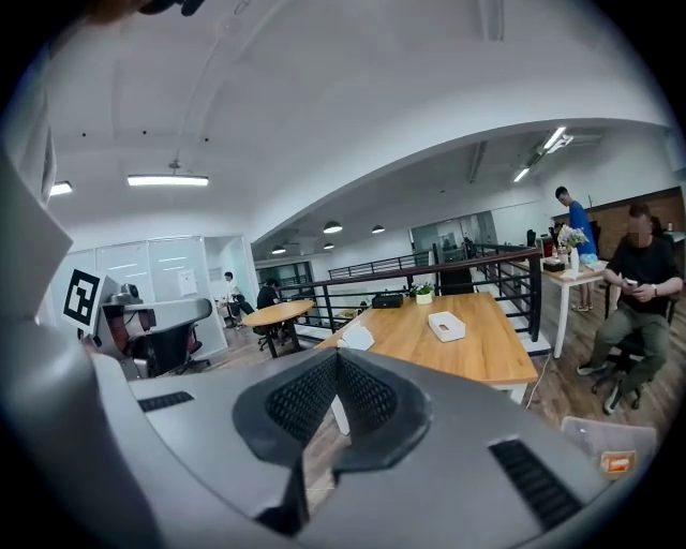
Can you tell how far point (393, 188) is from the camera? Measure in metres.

5.23

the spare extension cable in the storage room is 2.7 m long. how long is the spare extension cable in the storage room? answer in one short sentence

the spare extension cable is 2.7 m long.

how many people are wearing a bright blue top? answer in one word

one

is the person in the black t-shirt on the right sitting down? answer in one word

yes

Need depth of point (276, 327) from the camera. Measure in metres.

2.87

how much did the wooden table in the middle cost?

can't tell from the photo

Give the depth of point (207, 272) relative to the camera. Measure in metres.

2.80

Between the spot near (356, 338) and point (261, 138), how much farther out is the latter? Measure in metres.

1.58

